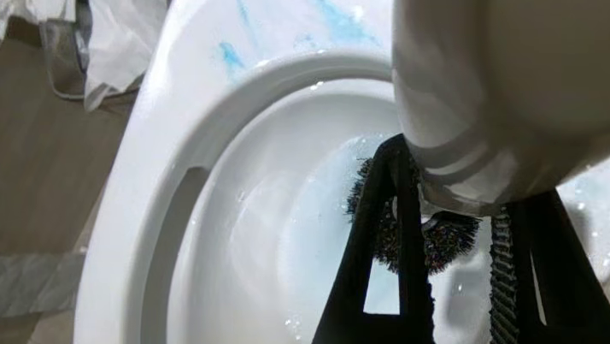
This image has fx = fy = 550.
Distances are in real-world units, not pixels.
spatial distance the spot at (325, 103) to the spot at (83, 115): 49.4 cm
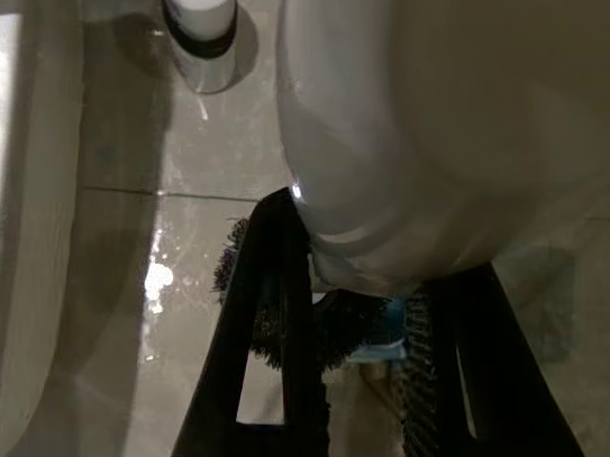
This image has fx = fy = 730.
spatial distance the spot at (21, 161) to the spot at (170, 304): 42.3 cm
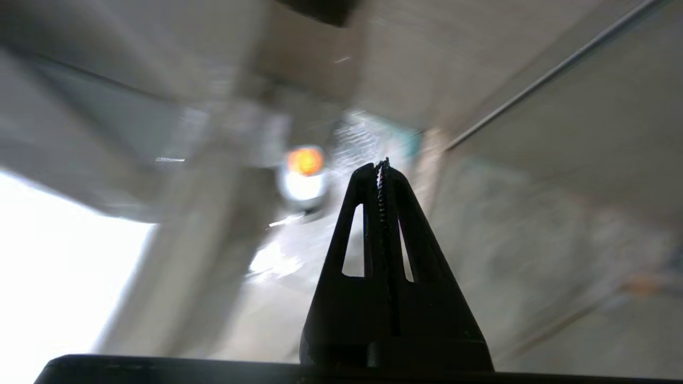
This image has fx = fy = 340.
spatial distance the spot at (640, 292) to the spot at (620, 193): 24.1 cm
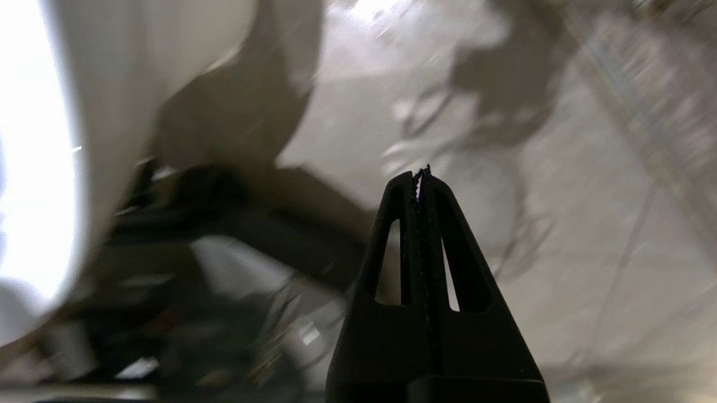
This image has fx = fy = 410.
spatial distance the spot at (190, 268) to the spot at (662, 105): 65.2 cm
